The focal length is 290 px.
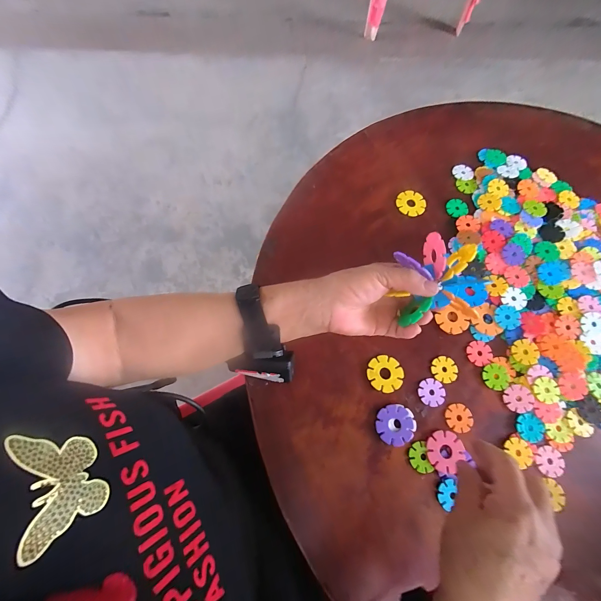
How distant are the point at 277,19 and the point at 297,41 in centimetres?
12.3

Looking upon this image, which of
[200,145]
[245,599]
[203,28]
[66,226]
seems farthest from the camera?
[203,28]

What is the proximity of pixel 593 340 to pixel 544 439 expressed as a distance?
142 millimetres

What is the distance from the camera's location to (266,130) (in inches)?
44.19

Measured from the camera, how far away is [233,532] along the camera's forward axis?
256 mm

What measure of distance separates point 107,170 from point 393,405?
1245 mm

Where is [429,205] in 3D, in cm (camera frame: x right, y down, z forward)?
(19.3, -14.2, 42.8)

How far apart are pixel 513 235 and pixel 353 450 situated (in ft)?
1.192

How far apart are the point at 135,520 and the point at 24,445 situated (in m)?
0.079

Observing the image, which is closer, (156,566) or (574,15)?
(156,566)

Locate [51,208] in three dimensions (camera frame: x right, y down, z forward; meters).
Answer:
(-0.856, -0.317, 0.986)

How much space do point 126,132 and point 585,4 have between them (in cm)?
207.6

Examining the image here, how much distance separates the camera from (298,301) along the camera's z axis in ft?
0.894

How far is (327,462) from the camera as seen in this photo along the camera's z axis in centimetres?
31.6

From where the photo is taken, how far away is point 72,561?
14.1 centimetres

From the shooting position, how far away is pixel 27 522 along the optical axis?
134 millimetres

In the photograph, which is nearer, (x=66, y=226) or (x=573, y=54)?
(x=66, y=226)

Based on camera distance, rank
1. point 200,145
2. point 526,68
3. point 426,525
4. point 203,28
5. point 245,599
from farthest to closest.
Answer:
1. point 203,28
2. point 526,68
3. point 200,145
4. point 426,525
5. point 245,599

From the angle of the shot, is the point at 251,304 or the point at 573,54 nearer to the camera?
the point at 251,304

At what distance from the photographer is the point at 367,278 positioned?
262 millimetres

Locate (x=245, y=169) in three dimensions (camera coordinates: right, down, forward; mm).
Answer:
(-209, -496, 1082)

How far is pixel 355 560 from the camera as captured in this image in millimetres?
289

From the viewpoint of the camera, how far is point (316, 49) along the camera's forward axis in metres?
1.330
